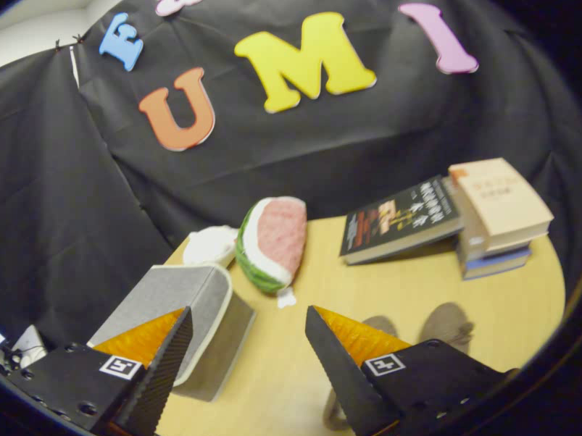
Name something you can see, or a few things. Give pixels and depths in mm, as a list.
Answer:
- dark book [401, 220]: 456 mm
- watermelon-slice plush [272, 242]: 479 mm
- grey fabric storage box [213, 303]: 327 mm
- wooden table [409, 282]: 403 mm

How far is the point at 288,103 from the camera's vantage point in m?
0.63

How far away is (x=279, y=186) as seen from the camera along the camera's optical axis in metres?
0.80

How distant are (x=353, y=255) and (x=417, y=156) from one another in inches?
17.10

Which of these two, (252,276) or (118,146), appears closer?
(252,276)

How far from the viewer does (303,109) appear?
63.6 cm

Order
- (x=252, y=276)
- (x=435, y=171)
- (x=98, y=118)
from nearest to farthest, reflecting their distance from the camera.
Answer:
(x=252, y=276) → (x=435, y=171) → (x=98, y=118)

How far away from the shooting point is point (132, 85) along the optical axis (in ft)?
2.19

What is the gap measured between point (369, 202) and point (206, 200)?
24.39 inches

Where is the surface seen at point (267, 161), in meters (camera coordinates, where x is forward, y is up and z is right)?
(0.758, 0.215, -0.077)

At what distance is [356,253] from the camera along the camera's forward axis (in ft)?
1.58

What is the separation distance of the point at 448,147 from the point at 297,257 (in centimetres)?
61.7

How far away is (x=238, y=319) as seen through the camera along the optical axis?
386mm

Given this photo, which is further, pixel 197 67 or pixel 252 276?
pixel 197 67

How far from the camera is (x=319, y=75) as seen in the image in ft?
1.84

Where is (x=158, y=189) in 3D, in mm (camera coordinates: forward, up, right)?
(921, 144, -590)

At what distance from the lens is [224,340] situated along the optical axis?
1.086 feet

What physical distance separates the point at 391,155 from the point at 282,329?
2.040 ft
